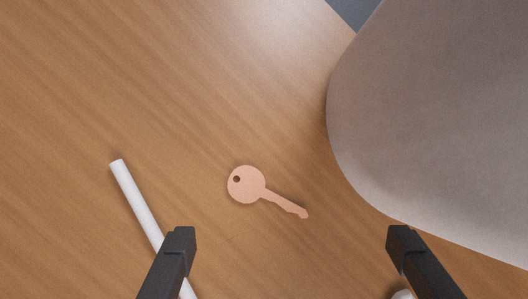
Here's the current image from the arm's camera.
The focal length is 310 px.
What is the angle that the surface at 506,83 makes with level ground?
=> 87 deg.
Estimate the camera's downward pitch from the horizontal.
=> 78 deg.
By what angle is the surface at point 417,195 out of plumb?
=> 5 deg.
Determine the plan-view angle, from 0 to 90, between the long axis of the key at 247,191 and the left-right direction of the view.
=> 19 deg.
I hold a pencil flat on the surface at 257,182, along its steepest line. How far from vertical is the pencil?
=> 90 deg.
